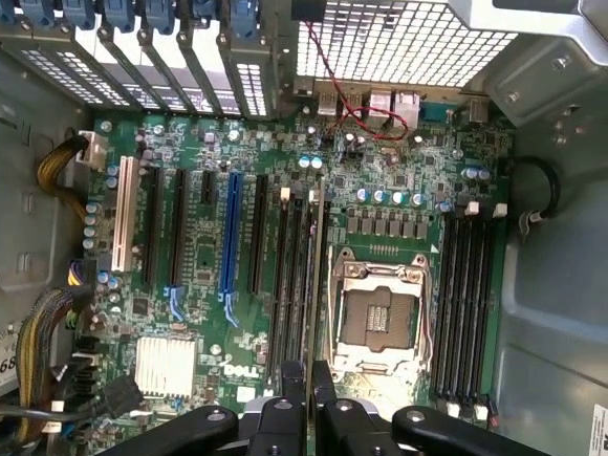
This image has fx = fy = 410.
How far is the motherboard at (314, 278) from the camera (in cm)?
31.0
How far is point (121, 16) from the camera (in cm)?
19.4
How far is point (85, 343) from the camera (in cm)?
31.4
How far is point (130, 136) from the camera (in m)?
0.319
